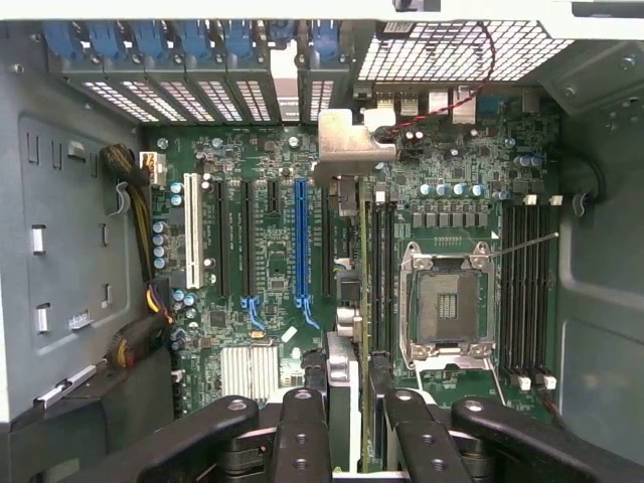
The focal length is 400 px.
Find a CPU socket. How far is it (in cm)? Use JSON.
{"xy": [446, 289], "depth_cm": 31.3}
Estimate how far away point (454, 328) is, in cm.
31.5
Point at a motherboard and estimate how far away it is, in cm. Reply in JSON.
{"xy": [267, 256], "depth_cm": 30.9}
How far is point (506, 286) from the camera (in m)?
0.32
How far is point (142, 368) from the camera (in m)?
0.25
